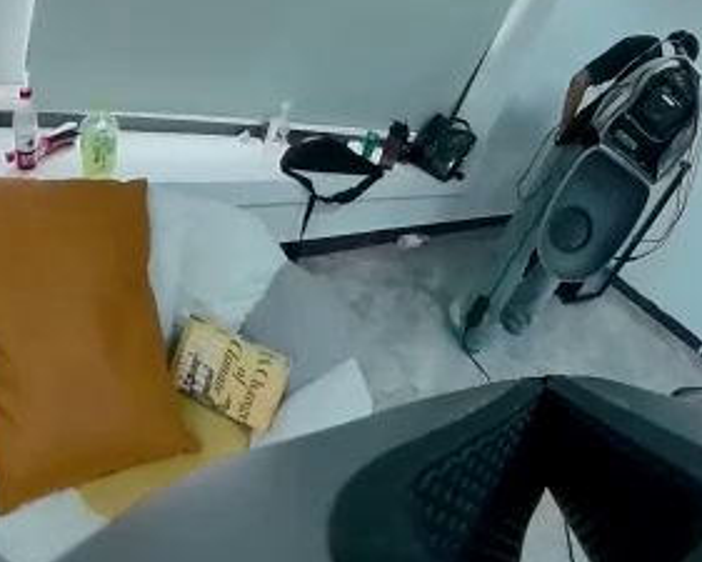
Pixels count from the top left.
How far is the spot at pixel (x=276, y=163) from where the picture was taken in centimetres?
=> around 139cm
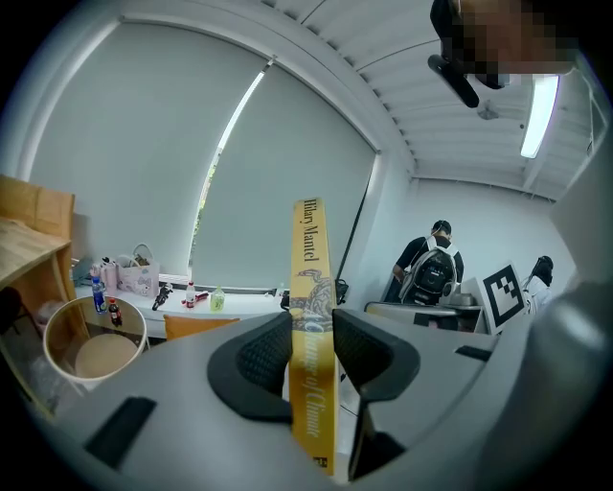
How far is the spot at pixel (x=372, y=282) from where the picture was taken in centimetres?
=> around 222cm
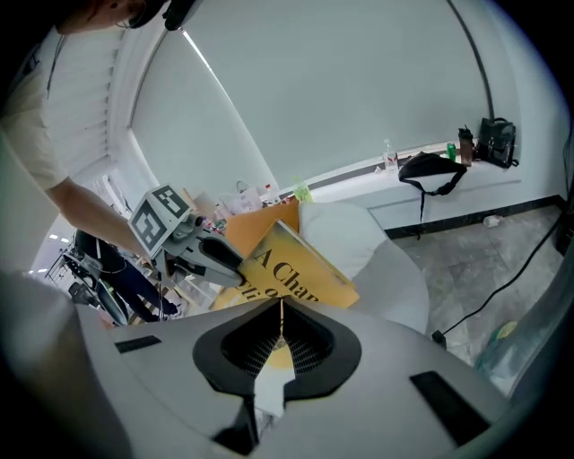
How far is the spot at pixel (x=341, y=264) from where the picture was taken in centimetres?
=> around 42cm
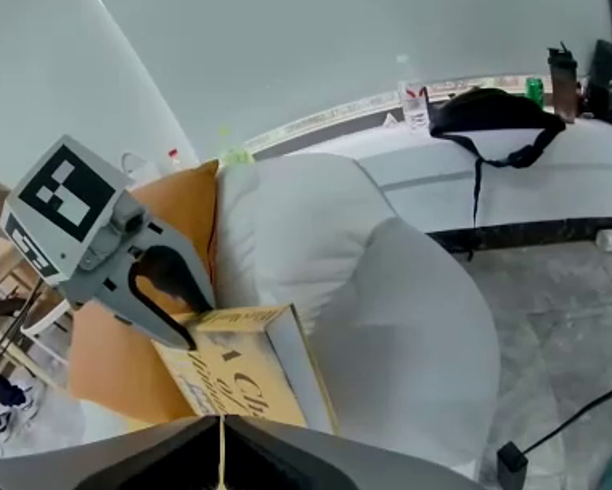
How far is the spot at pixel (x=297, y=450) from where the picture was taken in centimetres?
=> around 6cm
